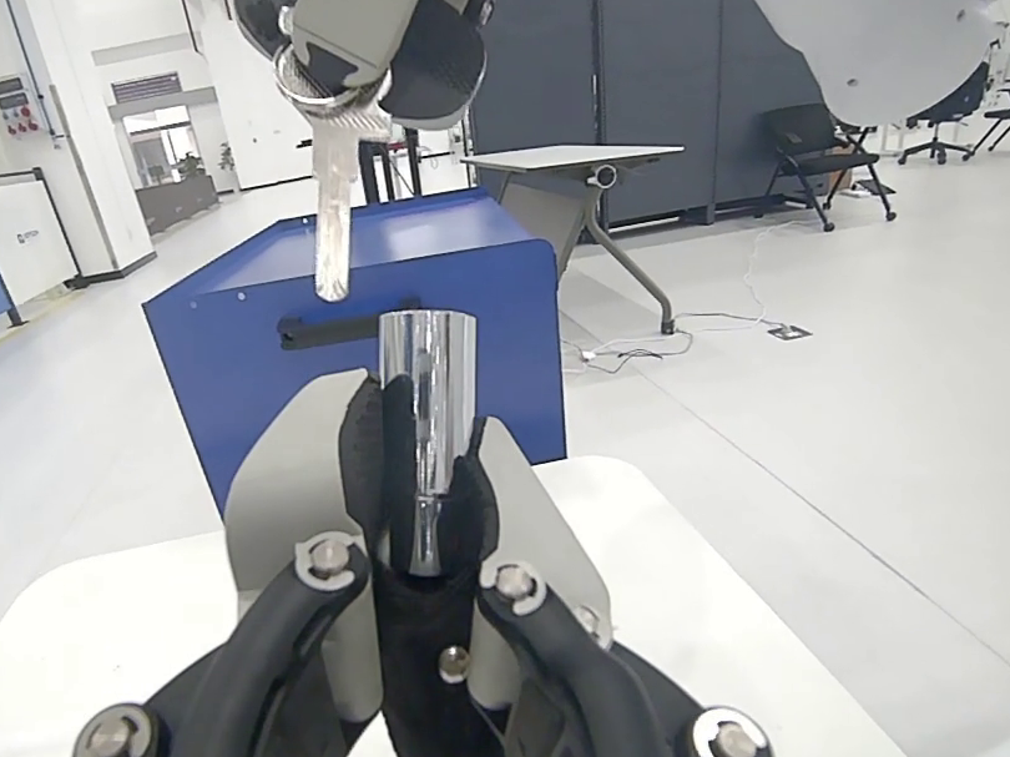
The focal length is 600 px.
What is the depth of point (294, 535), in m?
0.097
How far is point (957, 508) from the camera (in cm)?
136.7
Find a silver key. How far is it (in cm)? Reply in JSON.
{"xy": [332, 200], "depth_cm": 13.5}
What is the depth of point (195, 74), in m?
6.580
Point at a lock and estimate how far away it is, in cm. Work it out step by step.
Location: (425, 387)
Edges: (427, 309), (427, 575)
Size in the image = 575 − 309 = 266 px
True size ≈ 5.2 cm
Distance from the camera = focal length × true size / size in the image = 600 × 5.2 / 266 = 11.7 cm
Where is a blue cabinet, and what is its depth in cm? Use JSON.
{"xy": [228, 351], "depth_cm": 60.4}
